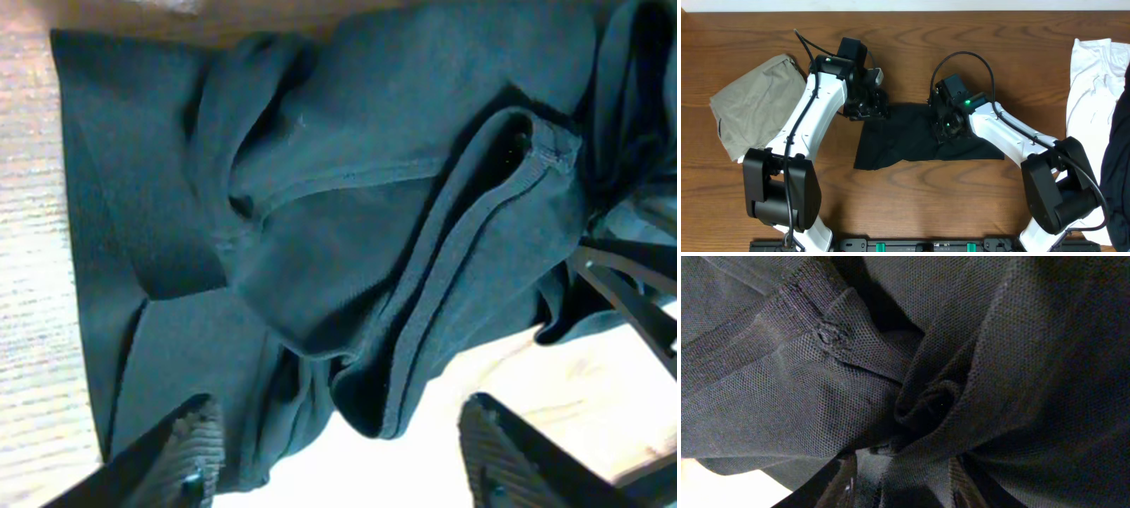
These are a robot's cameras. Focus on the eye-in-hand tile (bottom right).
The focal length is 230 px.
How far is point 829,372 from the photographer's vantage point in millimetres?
80

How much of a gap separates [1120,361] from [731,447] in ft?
0.492

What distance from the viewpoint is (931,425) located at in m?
0.082

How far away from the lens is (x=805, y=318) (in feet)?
0.242

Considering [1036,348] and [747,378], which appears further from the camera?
[747,378]

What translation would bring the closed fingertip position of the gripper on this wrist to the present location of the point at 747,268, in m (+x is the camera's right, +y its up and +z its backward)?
(-0.068, 0.084, -0.004)

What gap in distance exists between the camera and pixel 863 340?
7.6 centimetres

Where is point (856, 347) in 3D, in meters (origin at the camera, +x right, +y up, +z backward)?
(-0.016, 0.011, -0.076)

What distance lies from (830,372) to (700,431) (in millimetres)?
72

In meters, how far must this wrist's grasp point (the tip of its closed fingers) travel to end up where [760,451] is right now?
0.062

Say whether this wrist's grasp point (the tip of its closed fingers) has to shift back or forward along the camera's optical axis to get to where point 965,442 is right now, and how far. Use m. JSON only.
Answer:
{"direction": "back", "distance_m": 0.017}

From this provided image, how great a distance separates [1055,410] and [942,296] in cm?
5.4

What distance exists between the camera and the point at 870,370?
0.080m

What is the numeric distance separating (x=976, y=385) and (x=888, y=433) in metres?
0.041

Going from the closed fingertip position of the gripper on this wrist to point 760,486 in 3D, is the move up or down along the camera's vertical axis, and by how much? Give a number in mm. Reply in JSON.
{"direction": "down", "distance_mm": 39}

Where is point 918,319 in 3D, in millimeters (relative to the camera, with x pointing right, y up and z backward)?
(5, 22, -83)

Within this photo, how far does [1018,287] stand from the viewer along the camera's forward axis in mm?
55

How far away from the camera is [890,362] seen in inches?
3.13

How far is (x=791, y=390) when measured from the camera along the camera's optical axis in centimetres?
8.5

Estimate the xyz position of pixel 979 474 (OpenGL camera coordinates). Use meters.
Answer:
(0.023, -0.029, -0.069)

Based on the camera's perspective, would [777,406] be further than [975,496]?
Yes

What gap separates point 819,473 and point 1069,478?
8.6 cm

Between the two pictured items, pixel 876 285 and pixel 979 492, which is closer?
pixel 979 492

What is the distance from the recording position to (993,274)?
0.065 metres

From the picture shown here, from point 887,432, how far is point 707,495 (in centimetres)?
17.8
